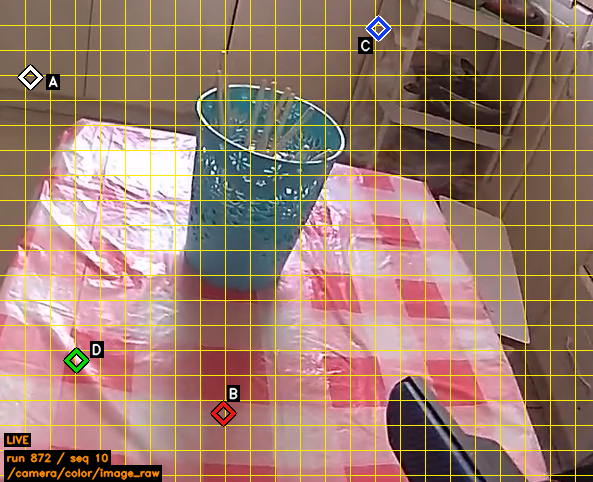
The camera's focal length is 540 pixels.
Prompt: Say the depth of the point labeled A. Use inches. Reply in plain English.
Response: 51.8 inches from the camera.

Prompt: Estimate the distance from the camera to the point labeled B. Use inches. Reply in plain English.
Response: Estimated at 15.6 inches.

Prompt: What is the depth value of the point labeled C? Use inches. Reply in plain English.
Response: Maybe 52.6 inches.

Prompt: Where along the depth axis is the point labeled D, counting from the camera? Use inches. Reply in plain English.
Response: About 15.2 inches.

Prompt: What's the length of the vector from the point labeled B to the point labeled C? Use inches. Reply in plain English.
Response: Looks like 47.2 inches.

